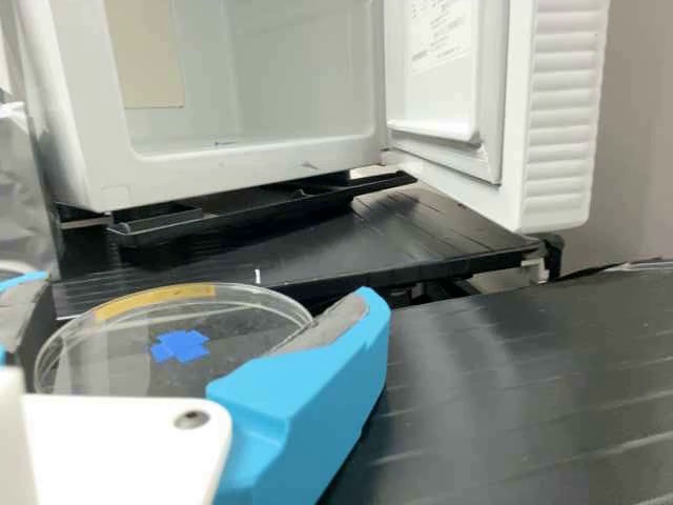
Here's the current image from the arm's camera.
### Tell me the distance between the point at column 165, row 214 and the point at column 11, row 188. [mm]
107mm

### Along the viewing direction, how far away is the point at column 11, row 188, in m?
0.304m

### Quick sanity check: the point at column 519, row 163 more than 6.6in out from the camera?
yes

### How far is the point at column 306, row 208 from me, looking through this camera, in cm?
44.3cm

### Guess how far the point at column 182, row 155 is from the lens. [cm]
37.5cm

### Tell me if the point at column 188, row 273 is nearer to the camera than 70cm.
yes

